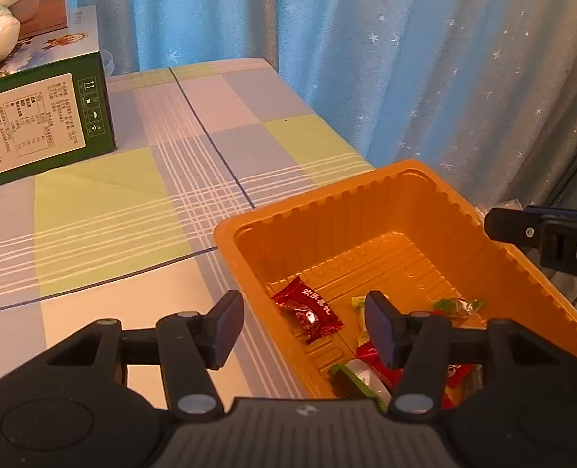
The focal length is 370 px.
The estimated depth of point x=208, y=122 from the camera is 46.1 cm.
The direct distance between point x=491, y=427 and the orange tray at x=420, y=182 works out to 31.4 cm.
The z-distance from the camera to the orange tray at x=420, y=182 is 33.8 cm.
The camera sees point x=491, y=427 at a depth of 5.0 cm.
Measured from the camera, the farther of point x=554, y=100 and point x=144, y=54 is point x=554, y=100.
